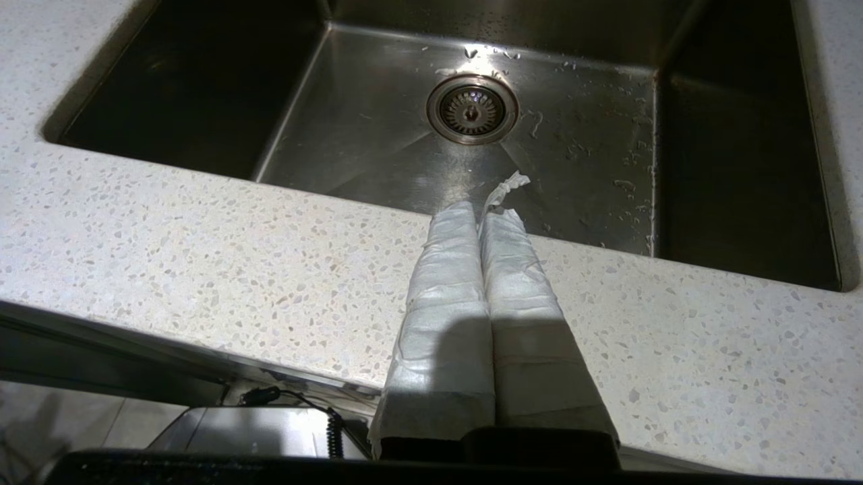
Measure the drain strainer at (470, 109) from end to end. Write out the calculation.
Physical span ≈ 11.4 cm
Endpoints: (427, 113), (516, 106)
Span in pixels = √((516 − 427)² + (113 − 106)²) = 89 px
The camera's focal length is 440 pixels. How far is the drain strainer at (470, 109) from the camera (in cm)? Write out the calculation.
Distance = focal length × physical span ÷ span in pixels = 440 × 11.4 ÷ 89 = 56.4 cm
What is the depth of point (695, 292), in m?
0.218
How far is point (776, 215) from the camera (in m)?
0.302
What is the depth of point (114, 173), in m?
0.261
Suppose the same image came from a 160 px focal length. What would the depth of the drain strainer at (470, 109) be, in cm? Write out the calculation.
Distance = focal length × physical span ÷ span in pixels = 160 × 11.4 ÷ 89 = 20.5 cm
